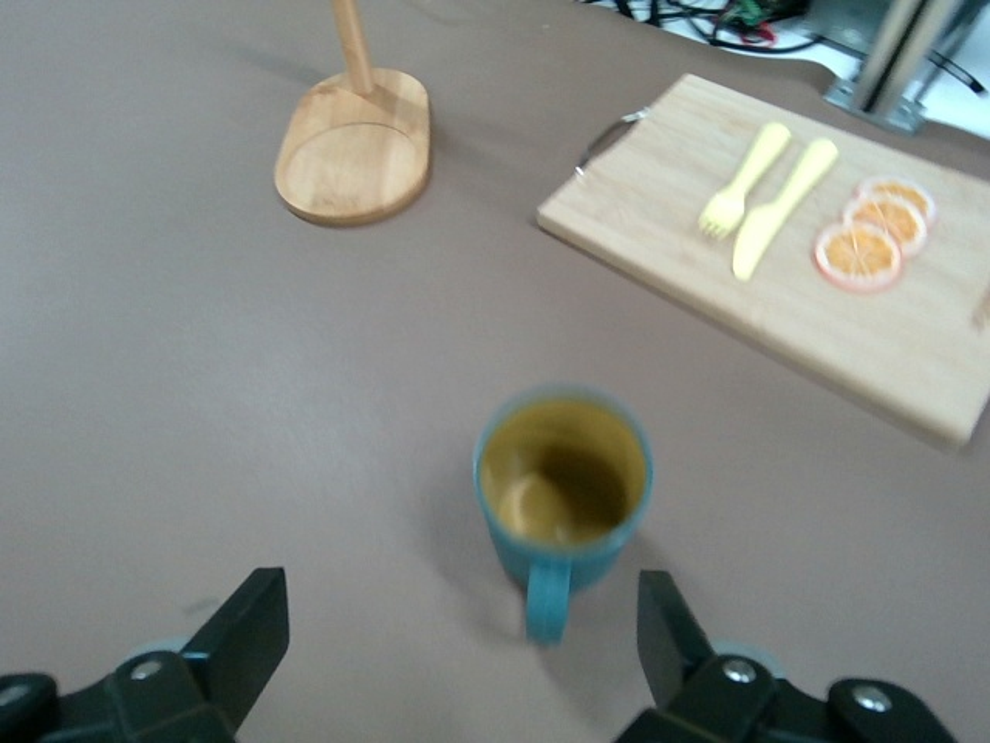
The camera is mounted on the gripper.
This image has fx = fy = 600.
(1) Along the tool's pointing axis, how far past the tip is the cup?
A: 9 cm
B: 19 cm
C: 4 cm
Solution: B: 19 cm
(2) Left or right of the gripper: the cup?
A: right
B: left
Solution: A: right
